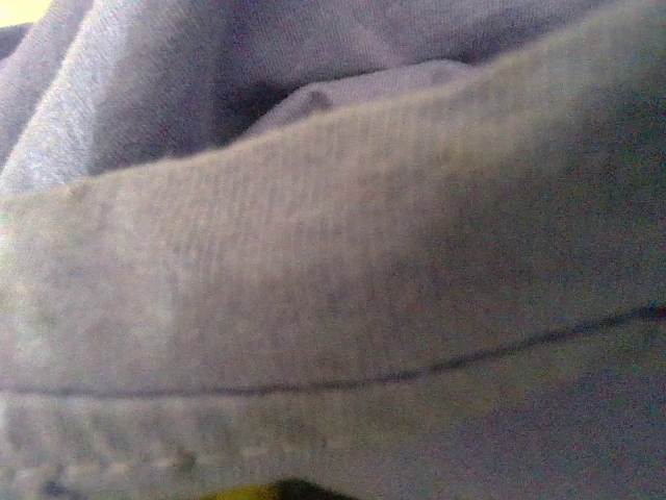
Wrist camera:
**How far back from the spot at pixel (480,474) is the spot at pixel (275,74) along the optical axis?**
Roughly 1.2 in.

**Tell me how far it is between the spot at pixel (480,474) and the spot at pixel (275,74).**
Roughly 3.3 in.

